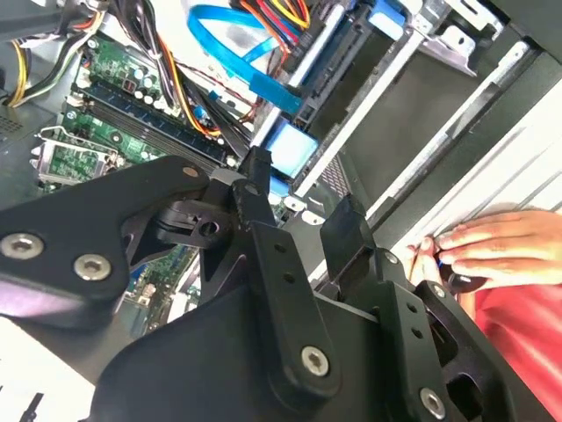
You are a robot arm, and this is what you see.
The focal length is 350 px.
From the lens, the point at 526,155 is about 37.4 cm away.
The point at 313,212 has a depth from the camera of 22.1 cm.
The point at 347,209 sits 14.6 cm from the camera.
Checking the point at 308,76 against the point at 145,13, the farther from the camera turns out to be the point at 145,13.
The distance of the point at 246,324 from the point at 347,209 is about 8.6 cm.
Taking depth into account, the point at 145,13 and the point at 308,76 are 12.9 cm apart.
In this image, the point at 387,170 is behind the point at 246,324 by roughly 18.1 cm.
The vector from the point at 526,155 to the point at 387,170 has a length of 22.8 cm.
